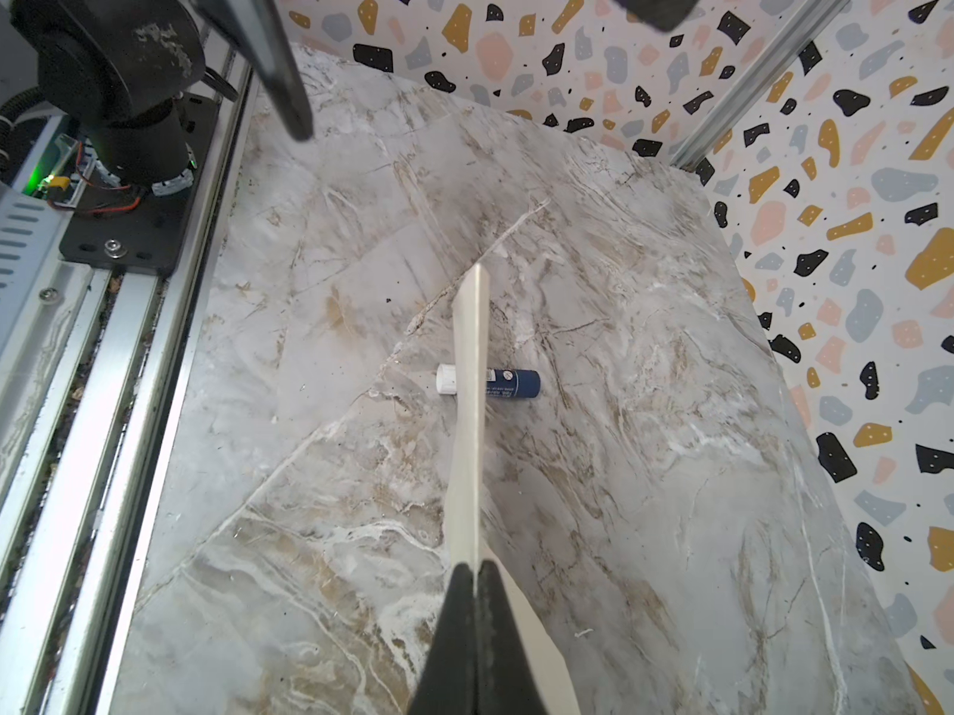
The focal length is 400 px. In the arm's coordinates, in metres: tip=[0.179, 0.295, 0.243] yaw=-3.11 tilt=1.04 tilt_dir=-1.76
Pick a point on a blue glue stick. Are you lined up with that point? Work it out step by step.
Blue glue stick: pixel (513, 383)
Going straight down, the gripper lands at: (356, 598)
Gap right in the image ≈ 0.115 m
Gap up in the image ≈ 0.161 m
Image right, in the arm's axes = (cos(yaw), sin(yaw)) = (cos(-3.11), sin(-3.11)) = (-1.000, -0.032)
Image up, in the arm's axes = (-sin(yaw), cos(yaw)) = (0.032, -1.000)
Move = gap right × image right + gap up × image up = 0.115 × (-1.000, -0.032) + 0.161 × (0.032, -1.000) = (-0.110, -0.165) m
New position = tip + move = (0.179, 0.295) + (-0.110, -0.165) = (0.069, 0.130) m
Length of the move = √((-0.110)² + (-0.165)²) = 0.198 m
Lined up (within 0.02 m)? 0.198 ≥ 0.02, so no
